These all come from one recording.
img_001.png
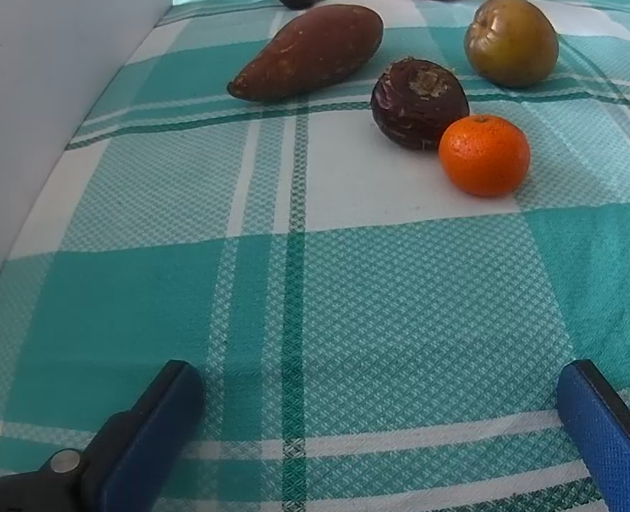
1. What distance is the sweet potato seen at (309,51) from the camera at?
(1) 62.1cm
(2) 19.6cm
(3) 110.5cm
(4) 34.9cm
2
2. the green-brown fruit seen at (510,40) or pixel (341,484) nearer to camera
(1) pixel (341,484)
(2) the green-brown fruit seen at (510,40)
1
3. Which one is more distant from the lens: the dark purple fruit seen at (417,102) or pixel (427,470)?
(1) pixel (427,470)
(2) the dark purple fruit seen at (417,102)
2
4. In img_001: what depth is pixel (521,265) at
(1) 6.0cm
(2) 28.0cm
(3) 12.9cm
3
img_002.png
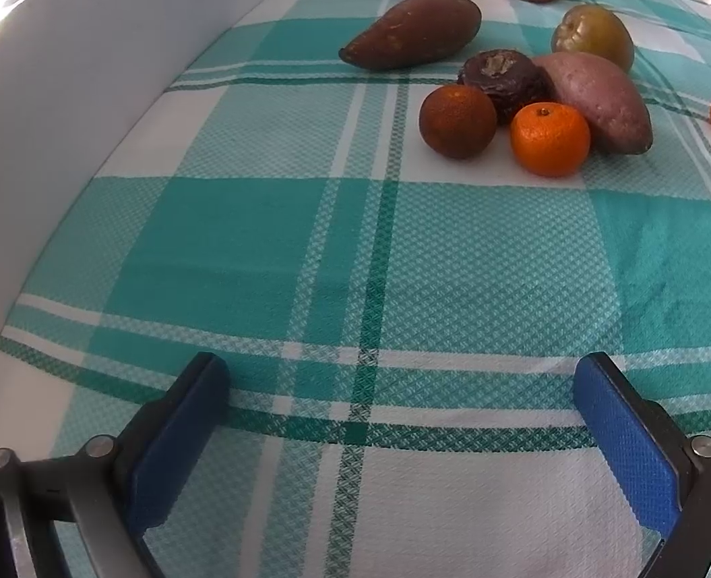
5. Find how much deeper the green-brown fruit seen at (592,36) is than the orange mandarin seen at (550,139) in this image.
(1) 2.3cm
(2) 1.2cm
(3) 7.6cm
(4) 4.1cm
1
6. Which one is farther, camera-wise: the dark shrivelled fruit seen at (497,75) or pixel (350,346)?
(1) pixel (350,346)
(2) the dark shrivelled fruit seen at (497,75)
2
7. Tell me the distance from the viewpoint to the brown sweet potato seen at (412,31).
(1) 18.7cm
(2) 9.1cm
1
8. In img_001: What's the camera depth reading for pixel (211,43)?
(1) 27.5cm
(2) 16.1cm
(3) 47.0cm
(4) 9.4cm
1
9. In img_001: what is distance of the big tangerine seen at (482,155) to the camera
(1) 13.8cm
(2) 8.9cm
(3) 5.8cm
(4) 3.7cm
1
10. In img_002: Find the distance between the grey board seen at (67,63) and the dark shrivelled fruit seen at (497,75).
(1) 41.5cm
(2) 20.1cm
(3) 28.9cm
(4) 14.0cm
2
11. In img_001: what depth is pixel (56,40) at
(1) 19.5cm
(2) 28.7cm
1
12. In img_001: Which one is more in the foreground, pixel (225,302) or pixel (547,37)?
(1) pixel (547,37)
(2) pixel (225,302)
2
